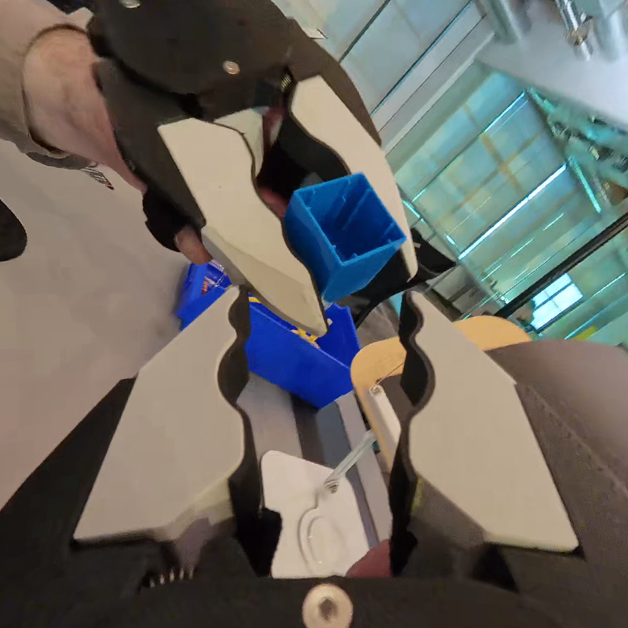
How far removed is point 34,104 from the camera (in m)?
0.211

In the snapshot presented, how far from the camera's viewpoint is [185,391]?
8.8 centimetres

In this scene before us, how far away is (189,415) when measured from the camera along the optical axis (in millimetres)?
82

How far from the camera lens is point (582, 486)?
67mm

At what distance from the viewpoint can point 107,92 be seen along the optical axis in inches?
5.89

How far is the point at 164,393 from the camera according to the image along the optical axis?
0.287ft

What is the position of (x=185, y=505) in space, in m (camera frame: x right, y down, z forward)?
(-0.021, 0.031, 0.065)

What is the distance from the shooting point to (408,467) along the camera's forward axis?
0.232ft

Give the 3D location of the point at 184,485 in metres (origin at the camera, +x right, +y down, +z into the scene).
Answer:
(-0.022, 0.029, 0.068)

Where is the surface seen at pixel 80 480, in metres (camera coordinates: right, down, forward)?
(-0.040, 0.029, 0.069)

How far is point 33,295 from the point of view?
17.12 inches

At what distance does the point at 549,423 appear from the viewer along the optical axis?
0.080 meters
